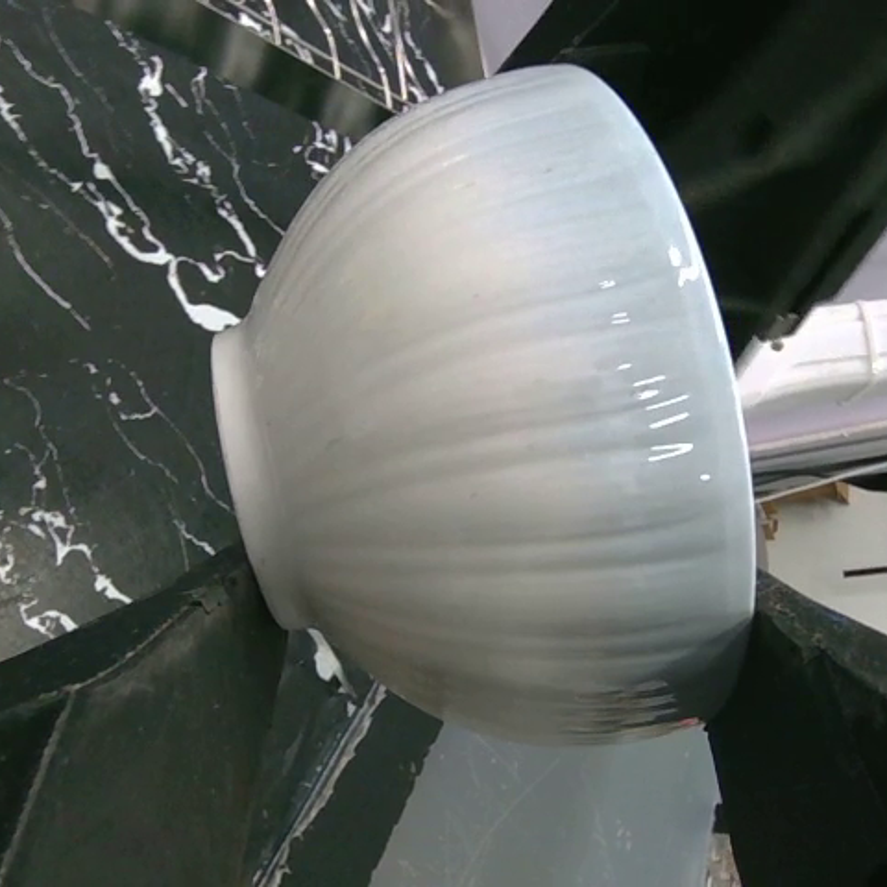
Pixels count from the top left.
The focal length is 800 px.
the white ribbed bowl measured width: 7.1 cm.
